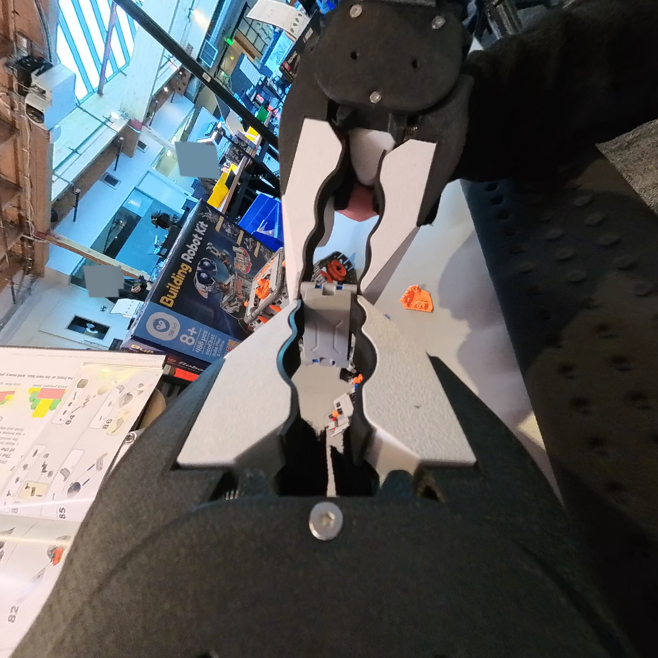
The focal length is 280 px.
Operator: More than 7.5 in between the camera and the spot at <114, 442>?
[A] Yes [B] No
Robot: [A]
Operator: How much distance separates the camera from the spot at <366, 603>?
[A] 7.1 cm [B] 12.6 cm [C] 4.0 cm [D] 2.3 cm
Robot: [C]
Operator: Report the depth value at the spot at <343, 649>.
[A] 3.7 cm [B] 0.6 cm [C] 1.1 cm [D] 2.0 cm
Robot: [A]
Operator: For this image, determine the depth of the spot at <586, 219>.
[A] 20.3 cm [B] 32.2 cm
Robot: [A]
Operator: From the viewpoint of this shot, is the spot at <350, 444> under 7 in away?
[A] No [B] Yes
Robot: [A]
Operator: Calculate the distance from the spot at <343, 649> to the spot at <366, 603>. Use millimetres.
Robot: 6 mm
